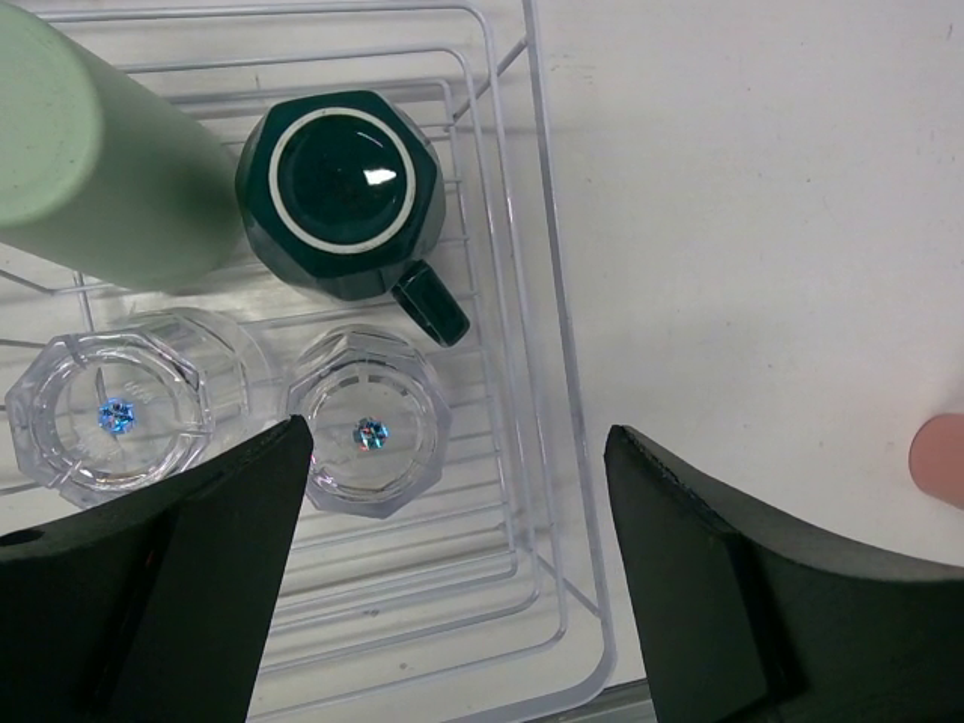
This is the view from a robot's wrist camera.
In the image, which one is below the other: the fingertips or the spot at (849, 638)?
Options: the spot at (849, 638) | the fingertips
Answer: the spot at (849, 638)
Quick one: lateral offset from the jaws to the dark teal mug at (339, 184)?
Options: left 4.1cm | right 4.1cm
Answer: left 4.1cm
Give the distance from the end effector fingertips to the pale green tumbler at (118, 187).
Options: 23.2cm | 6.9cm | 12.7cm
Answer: 12.7cm
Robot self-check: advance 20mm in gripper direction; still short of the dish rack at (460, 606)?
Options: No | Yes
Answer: Yes
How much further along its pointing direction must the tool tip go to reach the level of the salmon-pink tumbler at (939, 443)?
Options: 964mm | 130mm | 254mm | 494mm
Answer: 130mm
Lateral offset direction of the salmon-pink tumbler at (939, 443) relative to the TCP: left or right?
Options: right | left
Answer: right
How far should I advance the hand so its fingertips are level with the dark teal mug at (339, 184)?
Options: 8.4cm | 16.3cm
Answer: 8.4cm
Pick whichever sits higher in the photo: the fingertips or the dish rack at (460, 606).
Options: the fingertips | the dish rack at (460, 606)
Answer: the fingertips
